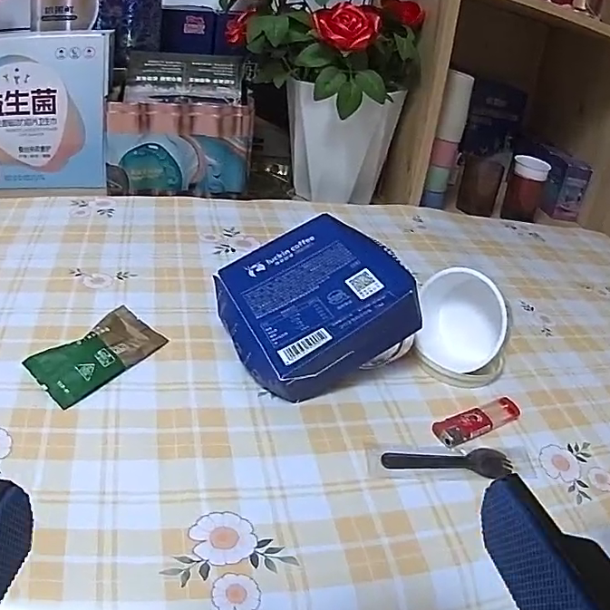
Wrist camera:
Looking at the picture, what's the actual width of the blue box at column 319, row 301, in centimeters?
Around 14.6 cm.
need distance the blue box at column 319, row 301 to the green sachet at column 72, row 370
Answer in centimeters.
Around 19.5 cm.
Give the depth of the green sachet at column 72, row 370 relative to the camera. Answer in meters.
Around 0.403 m.
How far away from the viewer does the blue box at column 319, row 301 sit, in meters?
Around 0.431 m.
